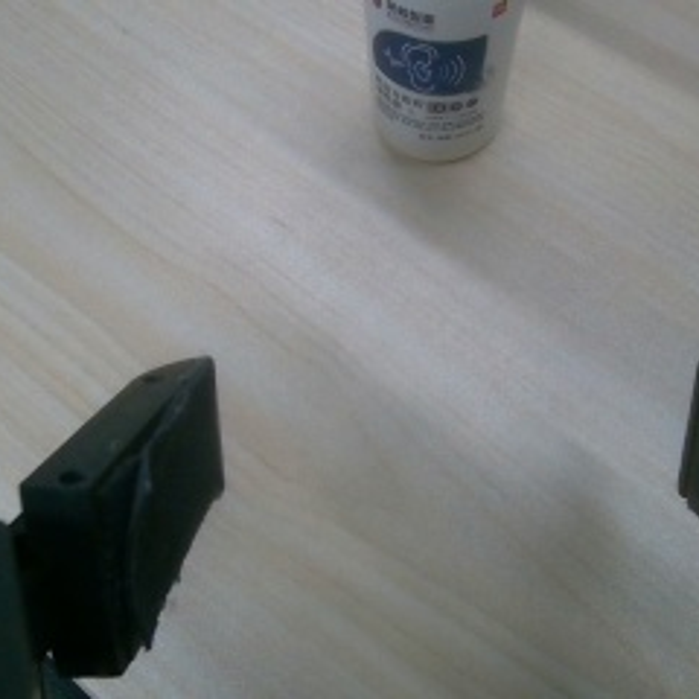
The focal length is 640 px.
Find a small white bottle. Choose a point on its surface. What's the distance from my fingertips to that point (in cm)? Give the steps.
Where the fingertips would meet: at (442, 386), depth ≈ 11.2 cm
Small white bottle: at (438, 74), depth ≈ 11.8 cm
Forward = object depth - fingertip depth = 11.8 - 11.2 = 0.6 cm
Right of the fingertips ≈ 0.0 cm
Down from the fingertips ≈ -5.8 cm
Total distance = √(forward² + right² + down²) = √(0.6² + 0.0² + (-5.8)²) = 5.8 cm
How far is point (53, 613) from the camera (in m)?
0.064
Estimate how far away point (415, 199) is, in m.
0.145
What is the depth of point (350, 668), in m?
0.115
